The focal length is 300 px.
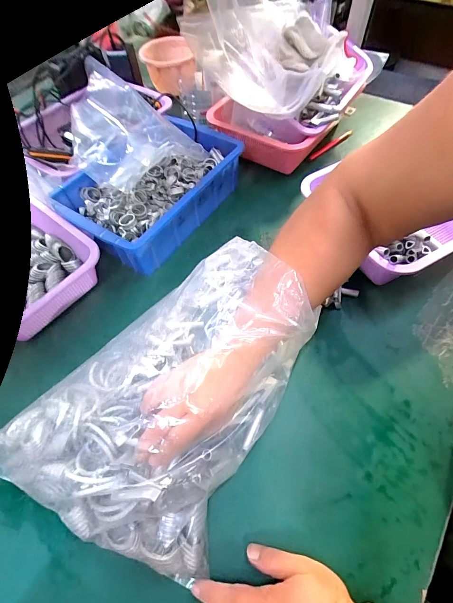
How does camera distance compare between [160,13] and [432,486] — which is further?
[160,13]

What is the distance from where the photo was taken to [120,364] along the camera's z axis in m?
0.39

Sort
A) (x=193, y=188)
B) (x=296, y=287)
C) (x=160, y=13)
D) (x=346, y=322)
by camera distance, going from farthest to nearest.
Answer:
(x=160, y=13)
(x=193, y=188)
(x=346, y=322)
(x=296, y=287)

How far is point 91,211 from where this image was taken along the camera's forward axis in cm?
50.1

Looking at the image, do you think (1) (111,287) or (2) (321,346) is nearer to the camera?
(2) (321,346)

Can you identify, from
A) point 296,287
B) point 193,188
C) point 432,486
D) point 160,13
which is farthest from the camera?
point 160,13

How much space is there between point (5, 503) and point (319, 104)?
70.5 cm

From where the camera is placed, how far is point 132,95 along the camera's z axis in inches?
21.01

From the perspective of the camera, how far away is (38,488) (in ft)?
1.03

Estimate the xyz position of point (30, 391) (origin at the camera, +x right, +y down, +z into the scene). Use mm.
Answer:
(-253, 117, 392)

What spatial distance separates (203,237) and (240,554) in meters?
0.42

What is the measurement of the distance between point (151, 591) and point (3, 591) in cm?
14.9

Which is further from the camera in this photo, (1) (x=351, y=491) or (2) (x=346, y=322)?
(2) (x=346, y=322)

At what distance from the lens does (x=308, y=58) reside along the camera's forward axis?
1.698ft

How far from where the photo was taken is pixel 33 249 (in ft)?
1.64

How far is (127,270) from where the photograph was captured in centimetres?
49.9

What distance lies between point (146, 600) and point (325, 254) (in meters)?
0.37

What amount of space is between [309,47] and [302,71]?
0.109ft

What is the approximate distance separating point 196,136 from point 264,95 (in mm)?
133

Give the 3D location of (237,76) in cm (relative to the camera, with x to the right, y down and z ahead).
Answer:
(1.7, -36.4, 49.0)

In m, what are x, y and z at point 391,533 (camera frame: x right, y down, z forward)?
(0.166, 0.234, 0.306)

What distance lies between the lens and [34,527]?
1.073ft

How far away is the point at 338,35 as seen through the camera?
1.799 feet
